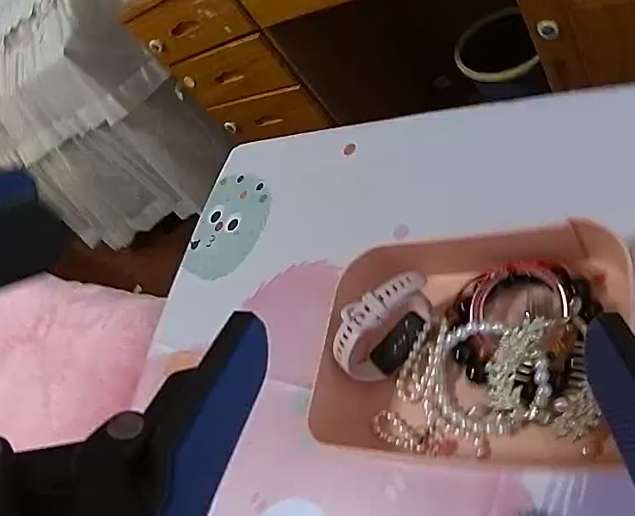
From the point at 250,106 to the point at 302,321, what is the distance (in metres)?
0.914

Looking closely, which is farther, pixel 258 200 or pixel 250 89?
pixel 250 89

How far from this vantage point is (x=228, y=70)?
1112 mm

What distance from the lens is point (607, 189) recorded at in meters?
0.296

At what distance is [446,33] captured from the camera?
1.329 meters

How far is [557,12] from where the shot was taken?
2.248 ft

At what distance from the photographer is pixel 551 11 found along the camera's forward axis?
0.687m

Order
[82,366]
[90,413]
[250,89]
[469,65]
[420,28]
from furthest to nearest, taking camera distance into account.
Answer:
[420,28] → [250,89] → [469,65] → [82,366] → [90,413]

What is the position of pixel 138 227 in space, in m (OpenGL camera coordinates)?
(-0.635, 0.089, -1.786)

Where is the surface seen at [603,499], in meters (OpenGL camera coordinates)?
(0.136, -0.130, -0.220)

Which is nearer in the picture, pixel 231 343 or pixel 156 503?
pixel 156 503

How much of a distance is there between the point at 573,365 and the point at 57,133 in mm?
1596

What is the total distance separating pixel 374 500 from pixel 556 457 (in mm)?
112

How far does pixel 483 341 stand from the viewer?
286 millimetres

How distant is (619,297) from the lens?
25.9 centimetres

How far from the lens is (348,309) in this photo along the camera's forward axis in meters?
0.300

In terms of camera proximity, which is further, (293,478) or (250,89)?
(250,89)

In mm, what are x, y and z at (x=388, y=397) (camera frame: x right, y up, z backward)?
(42, -88, -322)

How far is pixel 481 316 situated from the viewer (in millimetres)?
290

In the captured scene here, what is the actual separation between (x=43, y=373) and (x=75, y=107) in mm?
758

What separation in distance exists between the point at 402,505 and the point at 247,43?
37.27 inches

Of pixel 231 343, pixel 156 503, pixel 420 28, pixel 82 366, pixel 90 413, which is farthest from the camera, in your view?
pixel 420 28

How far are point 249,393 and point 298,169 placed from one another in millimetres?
392
